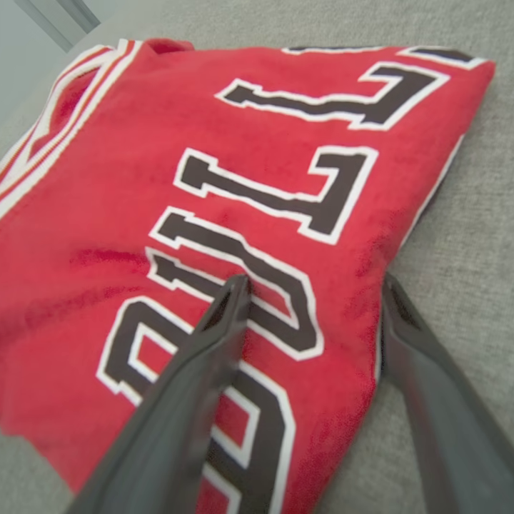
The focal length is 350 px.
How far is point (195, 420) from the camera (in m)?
0.07
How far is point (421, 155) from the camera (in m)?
0.09
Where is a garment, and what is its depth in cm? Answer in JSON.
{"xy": [126, 213], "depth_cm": 11.6}
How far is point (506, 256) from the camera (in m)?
0.09
